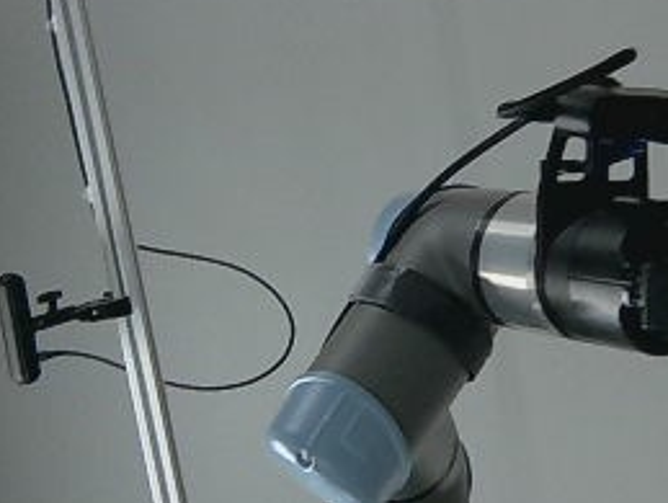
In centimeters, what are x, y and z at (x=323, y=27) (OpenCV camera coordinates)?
(-2.1, -46.4, 248.4)

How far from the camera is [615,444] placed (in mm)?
2508

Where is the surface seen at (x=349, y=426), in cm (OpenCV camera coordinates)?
(0.8, 9.2, 63.5)

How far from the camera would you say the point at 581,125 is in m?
0.580

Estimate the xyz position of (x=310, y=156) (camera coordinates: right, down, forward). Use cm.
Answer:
(-4.7, -20.0, 252.0)

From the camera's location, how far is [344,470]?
63.8cm

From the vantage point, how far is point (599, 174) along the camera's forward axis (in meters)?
0.586

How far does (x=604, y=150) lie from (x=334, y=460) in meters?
0.215

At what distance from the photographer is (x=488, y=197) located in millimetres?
638

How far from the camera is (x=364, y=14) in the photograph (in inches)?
97.29

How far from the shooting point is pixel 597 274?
21.95 inches

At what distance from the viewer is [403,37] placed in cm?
246.7

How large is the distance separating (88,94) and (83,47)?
5.0cm

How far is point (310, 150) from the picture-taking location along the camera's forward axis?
2.519 metres
